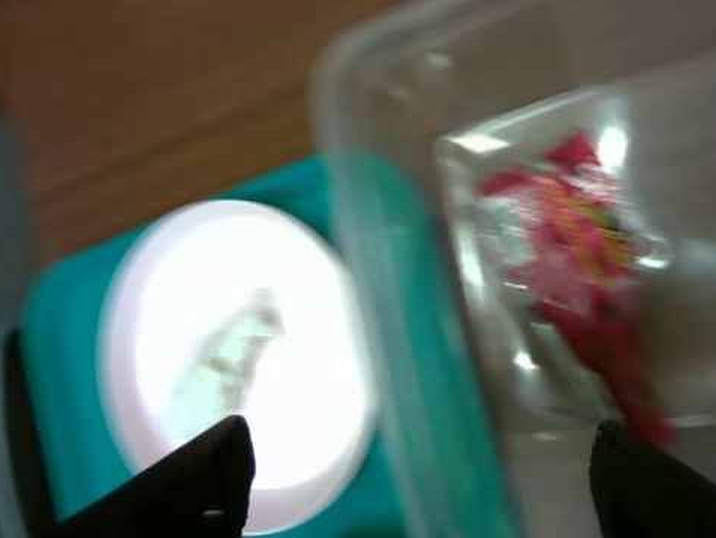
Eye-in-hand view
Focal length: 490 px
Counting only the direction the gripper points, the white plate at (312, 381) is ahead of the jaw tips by 14.7 cm.
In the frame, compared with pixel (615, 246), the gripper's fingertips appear lower.
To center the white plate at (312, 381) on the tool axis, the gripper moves 6.1 cm left and 10.0 cm down.
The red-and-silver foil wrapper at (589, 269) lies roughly 15.7 cm from the fingertips.
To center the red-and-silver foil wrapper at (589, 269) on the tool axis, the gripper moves 7.8 cm right and 2.4 cm down.
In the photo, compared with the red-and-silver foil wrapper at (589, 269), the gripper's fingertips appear lower.
